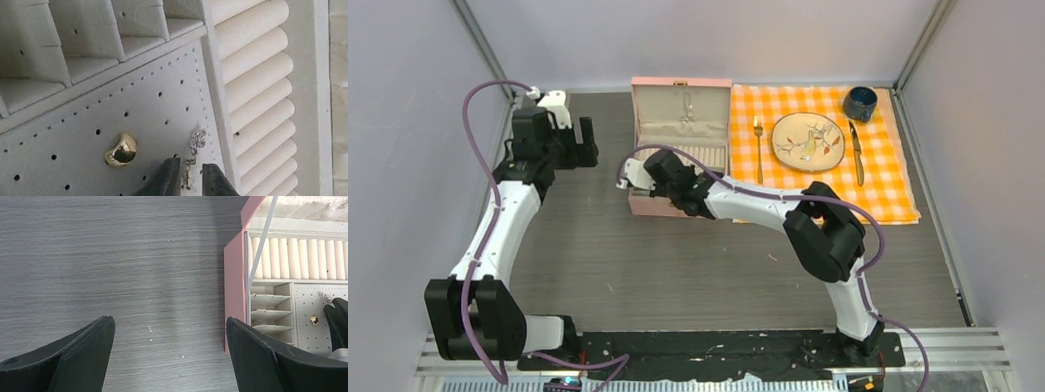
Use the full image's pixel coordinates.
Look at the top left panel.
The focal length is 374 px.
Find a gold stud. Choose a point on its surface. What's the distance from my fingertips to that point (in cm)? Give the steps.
Where the fingertips would meet: pixel (188, 170), depth ≈ 14.9 cm
Gold stud: pixel (121, 148), depth ≈ 12.8 cm
Ahead = object depth - fingertip depth = 12.8 - 14.9 = -2.1 cm
Right of the fingertips ≈ -2.3 cm
Down from the fingertips ≈ -1.0 cm
Distance = √(ahead² + right² + down²) = √((-2.1)² + (-2.3)² + (-1.0)²) = 3.3 cm
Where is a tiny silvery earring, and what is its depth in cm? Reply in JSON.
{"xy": [195, 146], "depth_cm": 16.0}
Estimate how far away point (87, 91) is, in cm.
11.6
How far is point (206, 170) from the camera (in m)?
0.132
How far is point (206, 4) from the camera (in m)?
0.142
